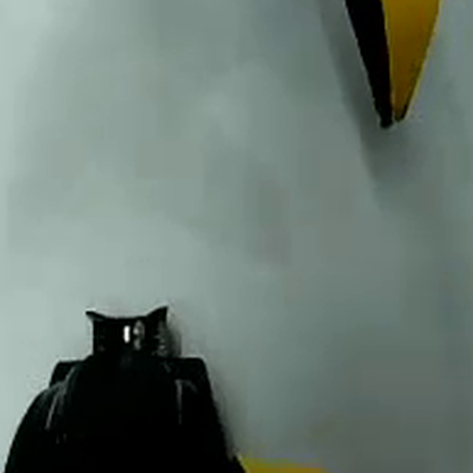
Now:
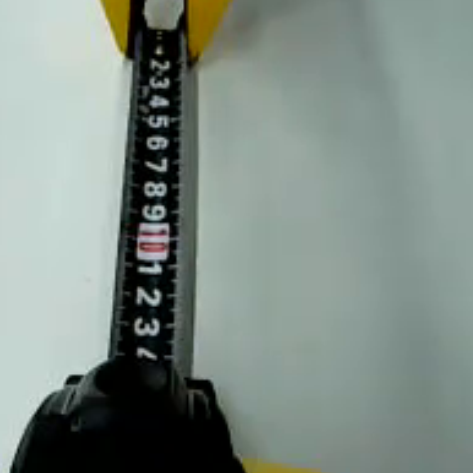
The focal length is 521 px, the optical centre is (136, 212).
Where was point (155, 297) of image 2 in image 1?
moved
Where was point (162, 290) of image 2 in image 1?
moved
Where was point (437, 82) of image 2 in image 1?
hidden
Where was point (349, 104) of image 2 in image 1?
[316, 63]
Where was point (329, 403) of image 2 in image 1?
[319, 373]
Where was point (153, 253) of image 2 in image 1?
moved
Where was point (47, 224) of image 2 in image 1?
[18, 215]
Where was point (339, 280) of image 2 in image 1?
[319, 248]
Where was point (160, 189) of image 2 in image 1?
moved
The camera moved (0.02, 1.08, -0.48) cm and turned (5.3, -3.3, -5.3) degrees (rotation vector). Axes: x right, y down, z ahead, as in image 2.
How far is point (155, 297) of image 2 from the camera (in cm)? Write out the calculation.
Match in image 1: it moved, so can't triangulate
Estimated depth: about 17.5 cm
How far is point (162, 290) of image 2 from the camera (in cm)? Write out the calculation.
Match in image 1: it moved, so can't triangulate
Estimated depth: about 17.5 cm
